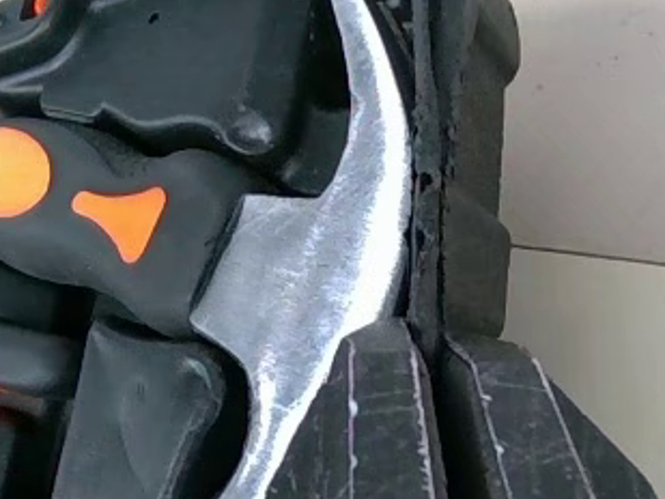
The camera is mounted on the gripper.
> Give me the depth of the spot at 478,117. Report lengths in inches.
Around 4.6 inches
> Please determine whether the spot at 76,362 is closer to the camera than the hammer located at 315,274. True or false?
False
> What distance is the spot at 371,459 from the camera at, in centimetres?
Around 6.8 centimetres
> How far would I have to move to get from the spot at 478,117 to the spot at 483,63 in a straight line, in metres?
Around 0.009 metres
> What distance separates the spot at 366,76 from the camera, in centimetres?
Around 12.3 centimetres
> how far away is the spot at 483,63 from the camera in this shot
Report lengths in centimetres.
Around 12.2 centimetres
